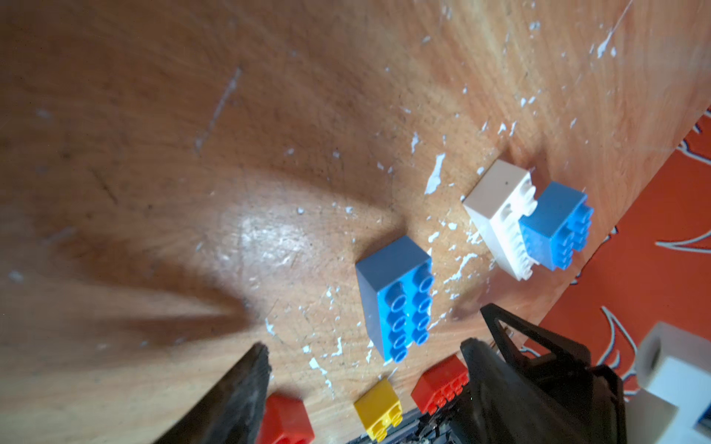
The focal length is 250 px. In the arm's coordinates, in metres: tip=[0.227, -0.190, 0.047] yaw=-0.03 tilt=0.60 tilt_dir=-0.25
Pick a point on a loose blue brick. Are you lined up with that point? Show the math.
Loose blue brick: at (400, 296)
Going straight down, the gripper lands at: (323, 298)
Error right in the image ≈ 0.026 m
Error up in the image ≈ 0.007 m
Image right, in the arm's axes = (cos(yaw), sin(yaw)) = (cos(-0.03), sin(-0.03)) = (1.000, -0.030)
Image up, in the arm's axes = (-sin(yaw), cos(yaw)) = (0.030, 1.000)
Move = error right × image right + error up × image up = 0.026 × (1.000, -0.030) + 0.007 × (0.030, 1.000) = (0.026, 0.006) m
Goal = tip + move = (0.227, -0.190) + (0.026, 0.006) = (0.253, -0.184) m
Distance to move = √(0.026² + 0.006²) = 0.027 m
Lined up (within 0.02 m)? 0.027 ≥ 0.02, so no
